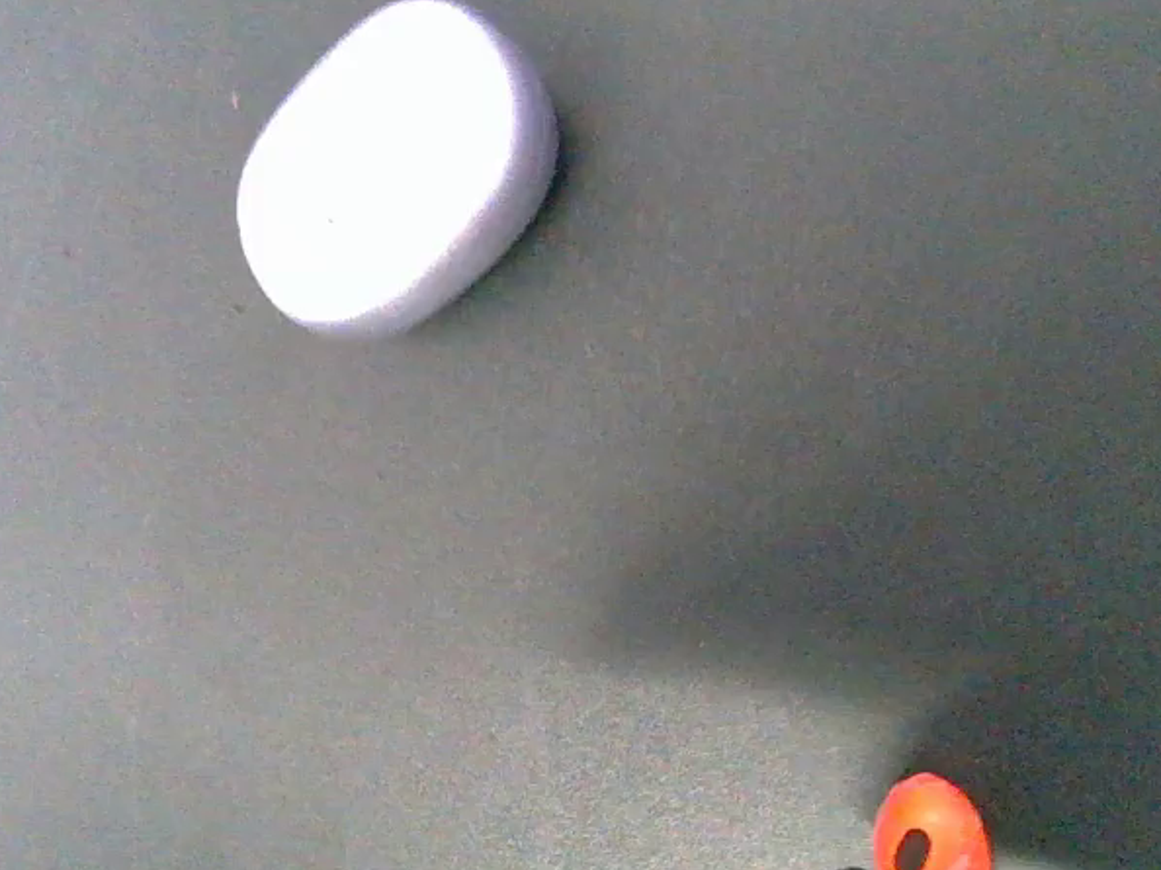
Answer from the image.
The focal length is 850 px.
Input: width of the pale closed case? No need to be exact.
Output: Something like 6 centimeters.
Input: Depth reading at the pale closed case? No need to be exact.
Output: Roughly 14 centimeters from the viewpoint.
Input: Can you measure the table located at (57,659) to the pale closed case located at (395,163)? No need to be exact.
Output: roughly 17 centimeters
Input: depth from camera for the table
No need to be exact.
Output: 22 centimeters, roughly.
